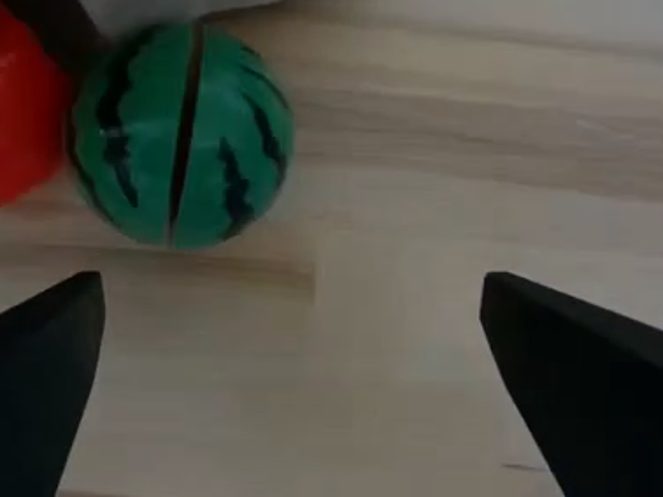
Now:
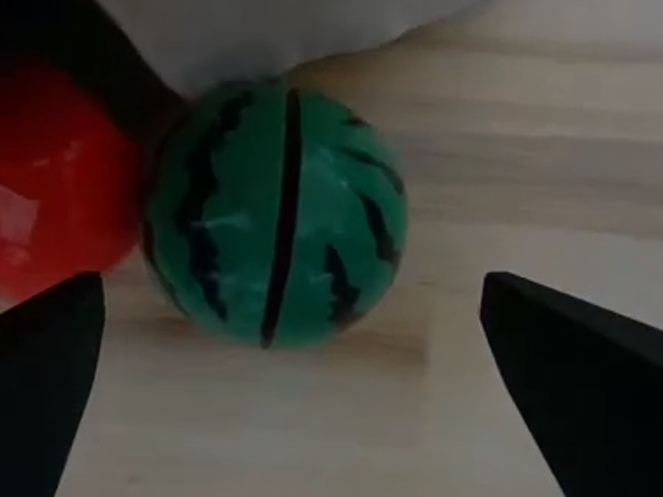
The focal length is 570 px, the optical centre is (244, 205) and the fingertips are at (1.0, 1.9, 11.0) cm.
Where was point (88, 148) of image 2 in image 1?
[21, 67]
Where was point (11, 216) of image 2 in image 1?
out of view
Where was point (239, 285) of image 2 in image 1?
[148, 179]
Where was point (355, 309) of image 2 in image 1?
[246, 201]
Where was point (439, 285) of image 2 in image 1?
[327, 219]
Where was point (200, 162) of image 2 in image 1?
[119, 69]
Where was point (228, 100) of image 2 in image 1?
[144, 29]
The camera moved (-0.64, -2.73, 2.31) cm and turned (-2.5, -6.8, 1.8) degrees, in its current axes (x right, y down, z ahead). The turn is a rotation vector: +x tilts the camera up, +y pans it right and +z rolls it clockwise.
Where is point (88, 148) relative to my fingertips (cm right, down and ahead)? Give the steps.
Same point in image 1: (21, 67)
Lens distortion: small
With the camera's turn undone = (21, 67) rotated by (2.5, 6.8, -1.8) degrees = (89, 52)
Shift in y = 52 - 148 = -96 px
Pixels from centre = 52 - 205 = -153 px
Depth = (focal length * move down - pixels from centre * move ahead) / shift = (570 * (-2.73) - (-153) * 2.31) / (-96) = (-1556.1 - (-353.43)) / (-96) = -1202.67 / (-96) = 12.5 cm
Right of the camera = (x - centre x) * depth / focal length = (88 - 244) * 12.5 / 570 = -3.4 cm
Down from the camera = (y - centre y) * depth / focal length = (148 - 205) * 12.5 / 570 = -1.2 cm
From the fingertips = (right, down, depth) - fingertips = (-3.4, -1.2, 12.5) - (1.0, 1.9, 11.0) = (-4.4, -3.1, 1.5) cm
Would closing now pinch that exact spot? no
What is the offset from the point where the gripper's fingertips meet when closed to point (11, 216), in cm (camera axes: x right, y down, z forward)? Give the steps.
Same point in image 1: out of view, so can't triangulate
Estimated depth ≈ 11.6 cm
Right of the camera = (x - centre x) * depth / focal length = (11 - 244) * 11.6 / 570 = -4.7 cm
Down from the camera = (y - centre y) * depth / focal length = (216 - 205) * 11.6 / 570 = 0.2 cm
From the fingertips = (right, down, depth) - fingertips = (-4.7, 0.2, 11.6) - (1.0, 1.9, 11.0) = (-5.7, -1.7, 0.6) cm
Would closing now pinch that exact spot? no
